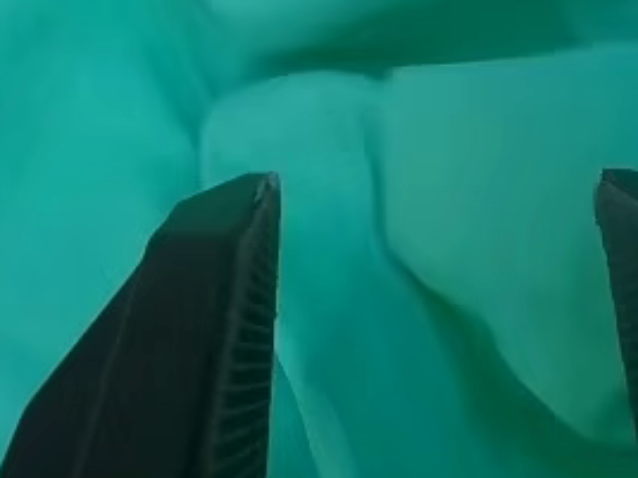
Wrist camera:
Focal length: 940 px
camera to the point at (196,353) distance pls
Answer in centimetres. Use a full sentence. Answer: The z-distance from the camera to the point at (196,353) is 7 centimeters.
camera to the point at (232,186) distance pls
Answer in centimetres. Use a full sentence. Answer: The z-distance from the camera to the point at (232,186) is 10 centimeters.
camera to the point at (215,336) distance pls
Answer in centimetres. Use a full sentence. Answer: The z-distance from the camera to the point at (215,336) is 7 centimeters.
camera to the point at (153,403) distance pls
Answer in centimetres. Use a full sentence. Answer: The z-distance from the camera to the point at (153,403) is 7 centimeters.
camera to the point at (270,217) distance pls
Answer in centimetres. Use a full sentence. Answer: The z-distance from the camera to the point at (270,217) is 10 centimeters.
